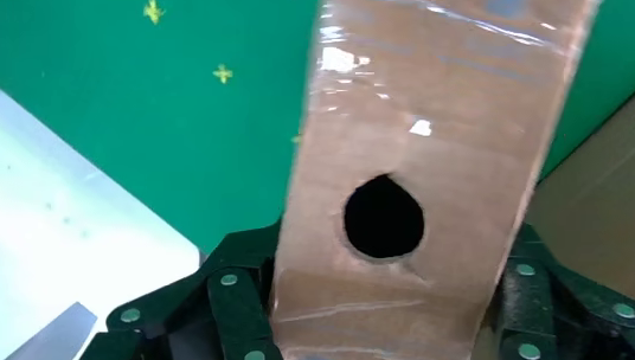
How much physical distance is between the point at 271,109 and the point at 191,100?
0.193 ft

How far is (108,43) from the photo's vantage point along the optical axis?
37.0 centimetres

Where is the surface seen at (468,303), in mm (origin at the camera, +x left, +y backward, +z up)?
(-34, -115, -28)

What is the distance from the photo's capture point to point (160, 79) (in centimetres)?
37.0

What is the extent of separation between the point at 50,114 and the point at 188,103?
0.372ft

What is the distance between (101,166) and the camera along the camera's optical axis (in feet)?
1.330

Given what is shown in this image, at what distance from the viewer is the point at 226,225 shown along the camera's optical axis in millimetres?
397

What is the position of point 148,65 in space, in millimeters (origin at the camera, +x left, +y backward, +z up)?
(116, -369, 79)

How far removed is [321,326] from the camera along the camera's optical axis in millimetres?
120

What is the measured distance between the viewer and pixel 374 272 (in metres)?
0.115

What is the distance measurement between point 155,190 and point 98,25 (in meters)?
0.122

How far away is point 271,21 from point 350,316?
10.19 inches

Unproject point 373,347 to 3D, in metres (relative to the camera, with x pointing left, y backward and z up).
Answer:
(-0.013, -0.121, -0.040)

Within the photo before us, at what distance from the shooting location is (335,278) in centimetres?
11.6

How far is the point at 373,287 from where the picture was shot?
0.380 feet

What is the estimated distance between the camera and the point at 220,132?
1.223 feet
